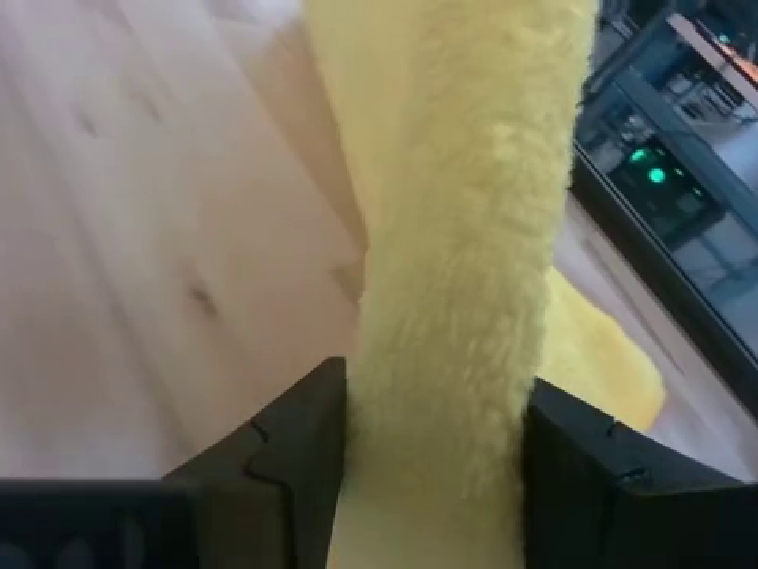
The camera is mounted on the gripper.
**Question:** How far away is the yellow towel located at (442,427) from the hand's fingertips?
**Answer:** Approximately 2.7 cm

